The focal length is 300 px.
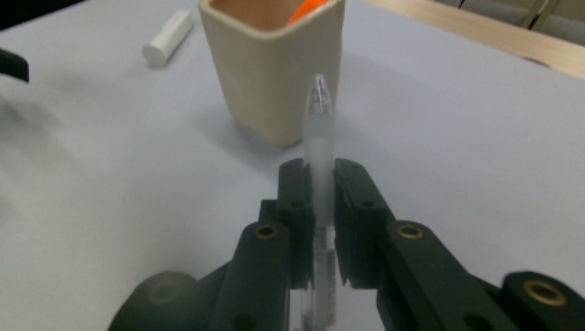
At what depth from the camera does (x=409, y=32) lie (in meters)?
0.354

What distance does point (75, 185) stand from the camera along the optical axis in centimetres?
24.6

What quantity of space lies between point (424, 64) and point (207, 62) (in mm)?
237

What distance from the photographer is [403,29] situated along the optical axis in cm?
35.8

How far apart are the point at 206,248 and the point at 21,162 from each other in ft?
0.647

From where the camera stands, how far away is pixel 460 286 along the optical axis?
2.10 inches

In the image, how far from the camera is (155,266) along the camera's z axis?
203 millimetres

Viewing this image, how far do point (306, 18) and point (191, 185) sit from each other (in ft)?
0.496

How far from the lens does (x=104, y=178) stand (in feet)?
0.815

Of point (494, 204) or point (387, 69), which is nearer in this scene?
point (494, 204)

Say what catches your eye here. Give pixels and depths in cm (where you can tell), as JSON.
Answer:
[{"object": "clear pen", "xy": [319, 138]}, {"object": "cream cup", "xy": [273, 65], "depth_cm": 18.3}]

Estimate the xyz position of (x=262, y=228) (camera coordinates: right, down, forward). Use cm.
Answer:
(-0.7, 1.5, 7.2)

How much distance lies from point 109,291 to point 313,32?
21.3 cm

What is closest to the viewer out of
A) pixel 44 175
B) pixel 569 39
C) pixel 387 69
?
pixel 44 175

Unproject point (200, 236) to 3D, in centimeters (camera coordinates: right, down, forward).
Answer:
(-6.5, 5.1, 21.4)

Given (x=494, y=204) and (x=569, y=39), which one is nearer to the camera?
(x=494, y=204)

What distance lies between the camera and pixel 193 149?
0.263m

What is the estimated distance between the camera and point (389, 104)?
0.932ft
